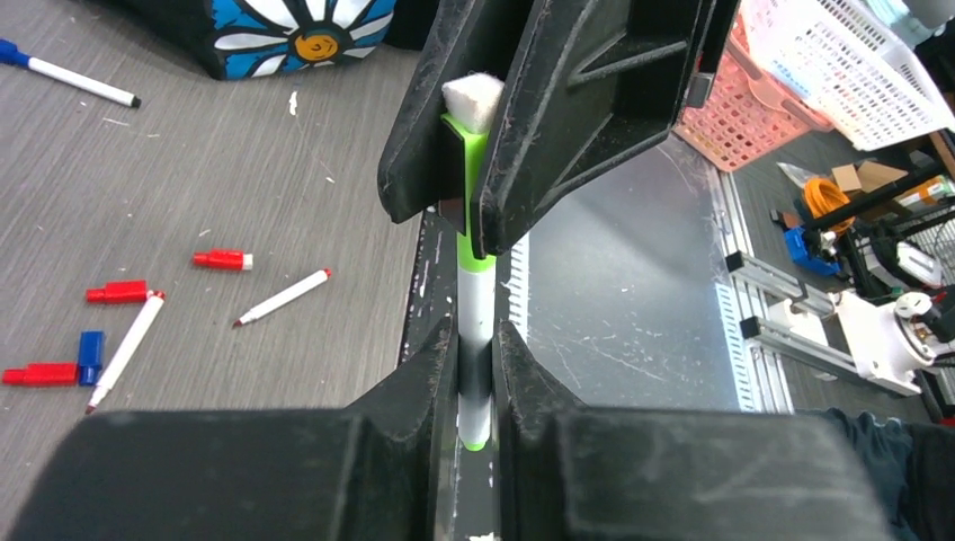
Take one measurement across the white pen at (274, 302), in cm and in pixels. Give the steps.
Physical size ≈ 8.6 cm
Opposite edges: (233, 326), (330, 271)
Size in the image = √((330 − 233)² + (326 − 271)²) = 112 px
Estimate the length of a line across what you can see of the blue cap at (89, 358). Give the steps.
Physical size ≈ 3.4 cm
Opposite edges: (87, 386), (92, 331)
Size in the image = √((92 − 87)² + (386 − 331)²) = 55 px
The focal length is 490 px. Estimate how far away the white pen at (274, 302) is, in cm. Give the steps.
Depth = focal length × physical size ÷ size in the image = 490 × 8.6 ÷ 112 = 37.6 cm
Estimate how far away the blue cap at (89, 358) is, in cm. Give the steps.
Depth = focal length × physical size ÷ size in the image = 490 × 3.4 ÷ 55 = 30.3 cm
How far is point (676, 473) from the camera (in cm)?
3.2
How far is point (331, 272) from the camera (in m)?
0.42
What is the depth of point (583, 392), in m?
0.50
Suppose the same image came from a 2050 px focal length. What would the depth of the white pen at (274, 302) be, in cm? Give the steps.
Depth = focal length × physical size ÷ size in the image = 2050 × 8.6 ÷ 112 = 157.4 cm
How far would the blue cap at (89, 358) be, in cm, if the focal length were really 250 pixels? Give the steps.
Depth = focal length × physical size ÷ size in the image = 250 × 3.4 ÷ 55 = 15.5 cm
